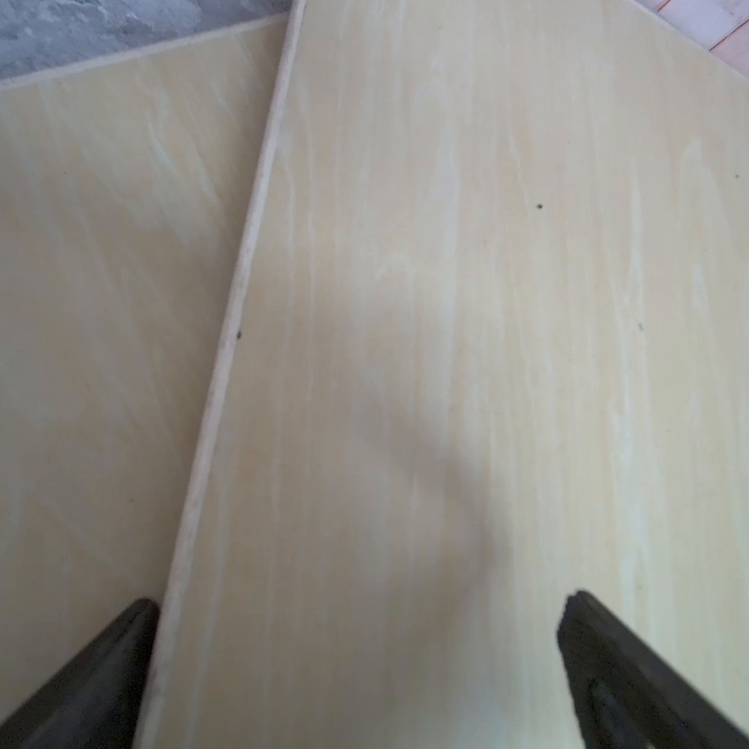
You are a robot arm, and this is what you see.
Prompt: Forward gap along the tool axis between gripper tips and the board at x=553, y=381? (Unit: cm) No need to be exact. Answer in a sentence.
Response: The axial distance from the jaws to the board at x=553, y=381 is 5 centimeters.

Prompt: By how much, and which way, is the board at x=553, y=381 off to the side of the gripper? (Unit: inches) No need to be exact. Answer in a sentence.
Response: The arm's lateral step to align the jaws with the board at x=553, y=381 is 2 inches right.

